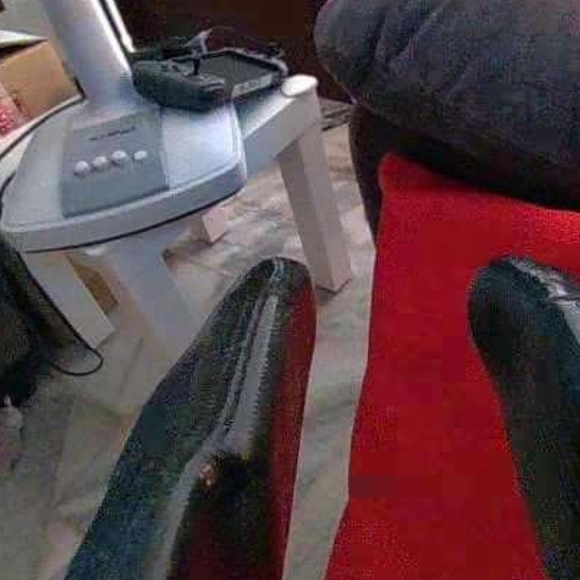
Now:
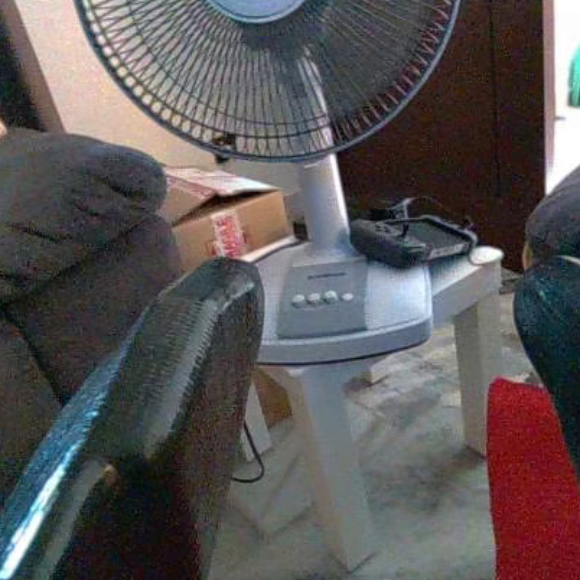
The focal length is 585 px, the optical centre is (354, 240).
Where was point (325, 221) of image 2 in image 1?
[99, 69]
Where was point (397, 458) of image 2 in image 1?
hidden
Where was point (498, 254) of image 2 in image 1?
[312, 82]
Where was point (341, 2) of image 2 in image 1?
out of view
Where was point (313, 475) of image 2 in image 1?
[153, 351]
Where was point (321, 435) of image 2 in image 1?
[148, 310]
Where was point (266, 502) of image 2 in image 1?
[118, 387]
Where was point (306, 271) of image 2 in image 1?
[88, 133]
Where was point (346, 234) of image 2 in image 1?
[129, 81]
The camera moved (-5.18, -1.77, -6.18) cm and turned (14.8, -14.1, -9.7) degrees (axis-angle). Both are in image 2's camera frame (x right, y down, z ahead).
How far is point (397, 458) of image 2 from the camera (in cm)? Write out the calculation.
Same point in image 1: hidden, so can't triangulate
Depth by eye ≈ 94.8 cm
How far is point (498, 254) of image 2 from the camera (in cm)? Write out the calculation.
Same point in image 1: (312, 82)
Lens distortion: small
Corrected for the turn = (312, 82) rotated by (-14.8, 14.1, 9.7) degrees = (470, 243)
Parallax in x = 470 − 498 = -28 px
Pixels from centre = 470 − 354 = 116 px
Depth = (focal length × move right − pixels from centre × move ahead) / parallax = (585 × (-5.18) − 116 × (-6.18)) / (-28) = (-3030.3 − (-716.88)) / (-28) = -2313.42 / (-28) = 82.6 cm
